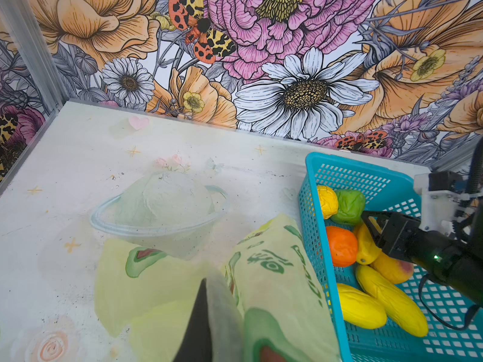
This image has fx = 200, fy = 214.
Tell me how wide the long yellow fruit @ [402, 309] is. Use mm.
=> I'd estimate 43 millimeters.
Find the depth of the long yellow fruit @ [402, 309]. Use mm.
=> Roughly 338 millimeters.
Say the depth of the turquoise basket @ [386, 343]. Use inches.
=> Its depth is about 14.1 inches.
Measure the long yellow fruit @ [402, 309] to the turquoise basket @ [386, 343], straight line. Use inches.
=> roughly 2.8 inches
